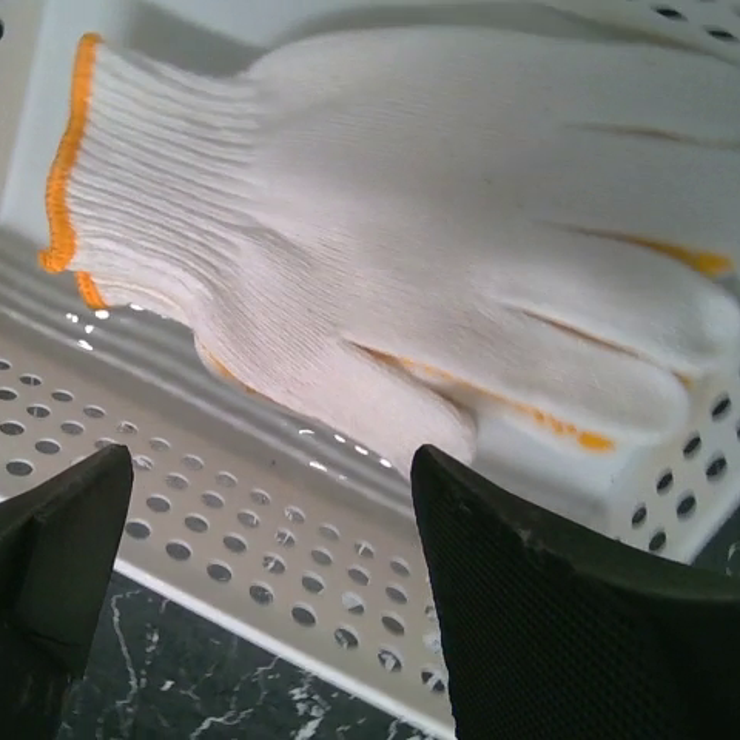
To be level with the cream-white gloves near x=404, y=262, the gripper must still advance 79 mm.
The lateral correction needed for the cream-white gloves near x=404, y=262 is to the right.
